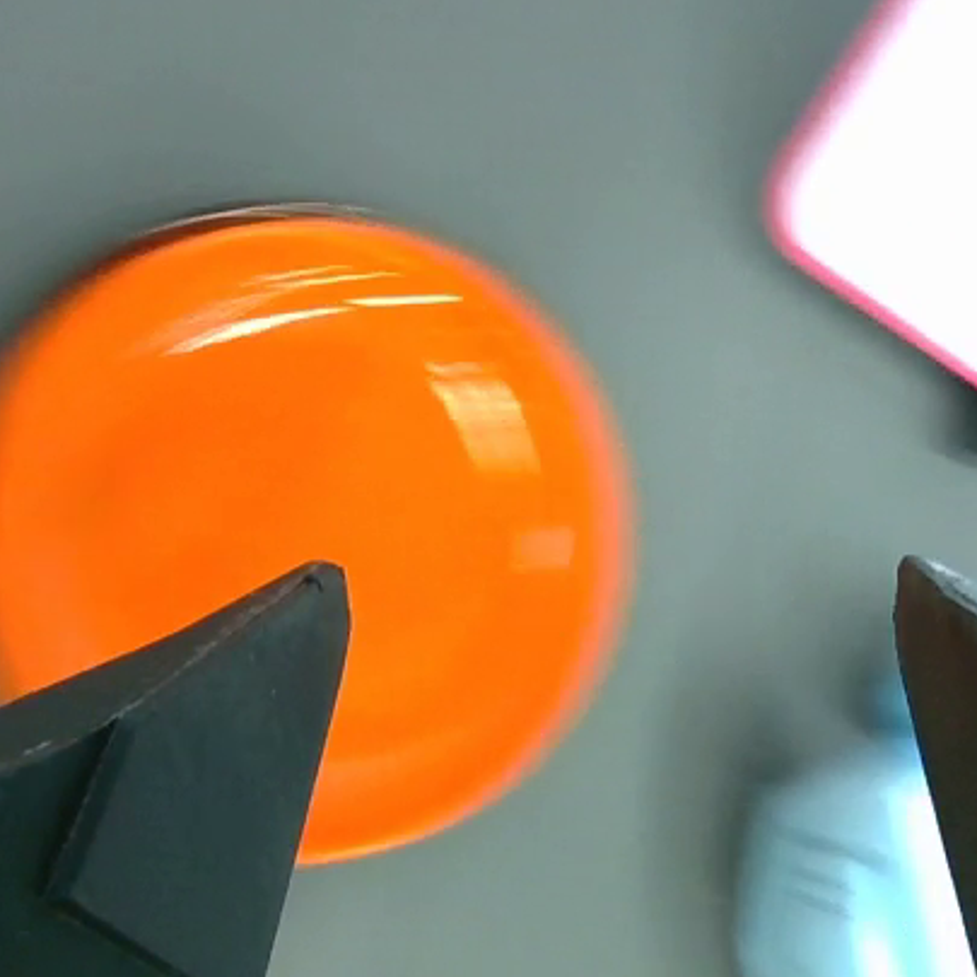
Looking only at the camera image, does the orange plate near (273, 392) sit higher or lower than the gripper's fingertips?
higher

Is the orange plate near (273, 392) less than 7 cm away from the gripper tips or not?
no

